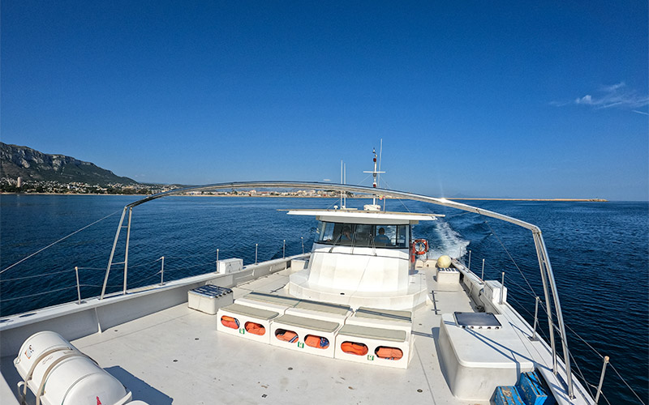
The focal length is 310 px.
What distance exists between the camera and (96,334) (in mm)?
6246

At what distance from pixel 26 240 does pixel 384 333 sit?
3963 centimetres

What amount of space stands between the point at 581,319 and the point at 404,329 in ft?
42.0

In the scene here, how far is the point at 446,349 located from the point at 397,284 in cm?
291

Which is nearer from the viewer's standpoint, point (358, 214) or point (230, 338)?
point (230, 338)

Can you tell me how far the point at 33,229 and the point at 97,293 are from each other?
102 ft

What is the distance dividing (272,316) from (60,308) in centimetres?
409

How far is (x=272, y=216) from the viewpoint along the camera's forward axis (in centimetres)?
5912

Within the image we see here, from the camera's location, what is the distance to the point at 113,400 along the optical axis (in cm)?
343

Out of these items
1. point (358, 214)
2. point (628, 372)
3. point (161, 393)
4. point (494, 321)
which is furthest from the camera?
point (628, 372)

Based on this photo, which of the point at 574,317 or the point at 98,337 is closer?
the point at 98,337

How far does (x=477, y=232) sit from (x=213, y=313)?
3873 cm

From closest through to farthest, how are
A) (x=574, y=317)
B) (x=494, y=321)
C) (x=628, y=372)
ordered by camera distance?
(x=494, y=321) < (x=628, y=372) < (x=574, y=317)

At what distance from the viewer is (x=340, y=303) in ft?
26.4

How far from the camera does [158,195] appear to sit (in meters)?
7.00

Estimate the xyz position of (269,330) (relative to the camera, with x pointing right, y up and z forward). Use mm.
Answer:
(-1065, -2485, 6066)

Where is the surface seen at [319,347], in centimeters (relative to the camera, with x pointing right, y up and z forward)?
(-10, -267, 571)

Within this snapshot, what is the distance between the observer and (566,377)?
177 inches

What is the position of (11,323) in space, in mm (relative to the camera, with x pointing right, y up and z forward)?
(-5178, -2008, 5164)

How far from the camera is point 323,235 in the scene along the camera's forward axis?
9.32 metres

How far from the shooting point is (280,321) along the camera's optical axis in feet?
19.6

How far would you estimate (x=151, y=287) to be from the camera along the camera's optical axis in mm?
7871
